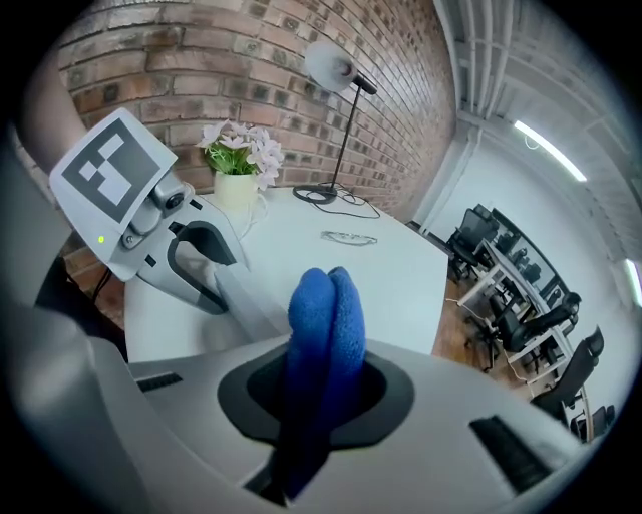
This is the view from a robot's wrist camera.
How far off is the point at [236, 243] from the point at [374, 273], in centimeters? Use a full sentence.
The direct distance between the point at [374, 273] and the point at [236, 243] works out to 24.4 cm.
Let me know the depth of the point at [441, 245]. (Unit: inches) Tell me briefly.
The depth of the point at [441, 245] is 111.4 in.
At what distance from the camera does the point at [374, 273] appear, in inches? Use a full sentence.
From the lens, the point at [374, 273] is about 11.3 in away.
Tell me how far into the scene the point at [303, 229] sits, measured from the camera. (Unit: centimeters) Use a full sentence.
From the viewpoint of this photo, the point at [303, 229] is 34.0 cm away.
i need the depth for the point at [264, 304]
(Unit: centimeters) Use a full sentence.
From the viewpoint of this photo, the point at [264, 304] is 12.1 cm away.
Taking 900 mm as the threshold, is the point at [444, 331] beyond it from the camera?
yes
